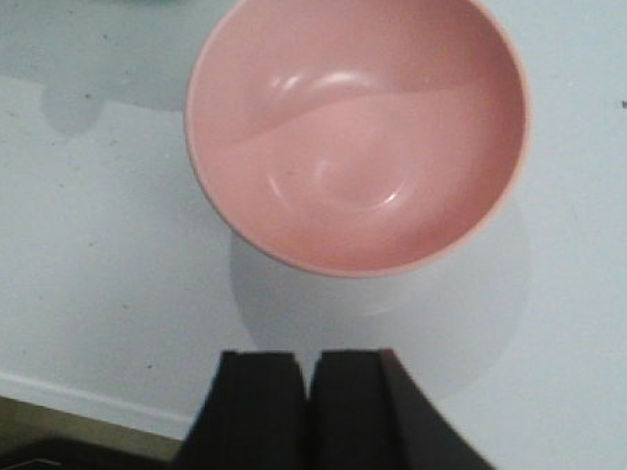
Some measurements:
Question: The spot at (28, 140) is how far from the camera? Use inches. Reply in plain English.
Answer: Estimated at 13.0 in.

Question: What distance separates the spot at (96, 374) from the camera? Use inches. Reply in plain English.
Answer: It's roughly 12.0 in from the lens.

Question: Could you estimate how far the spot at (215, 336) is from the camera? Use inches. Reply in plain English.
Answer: Somewhere near 12.1 in.

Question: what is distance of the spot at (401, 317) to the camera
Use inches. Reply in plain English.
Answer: Its depth is about 12.1 in.

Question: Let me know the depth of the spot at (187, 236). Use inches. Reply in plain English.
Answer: Approximately 12.6 in.

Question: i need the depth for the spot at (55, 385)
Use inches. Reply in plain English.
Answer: Maybe 12.0 in.

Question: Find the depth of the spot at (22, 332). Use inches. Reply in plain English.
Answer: Close to 12.2 in.

